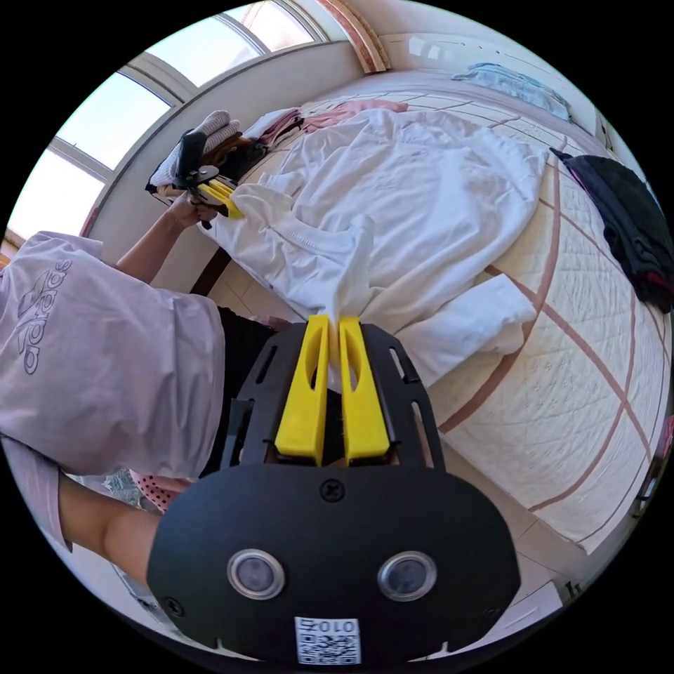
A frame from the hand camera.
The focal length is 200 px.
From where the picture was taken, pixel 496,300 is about 5.5 inches away.
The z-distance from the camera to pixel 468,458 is 5.5 inches.
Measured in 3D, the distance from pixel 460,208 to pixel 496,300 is 4.6 inches.
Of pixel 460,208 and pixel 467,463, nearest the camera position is pixel 467,463.
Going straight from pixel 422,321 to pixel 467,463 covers 5.6 inches.
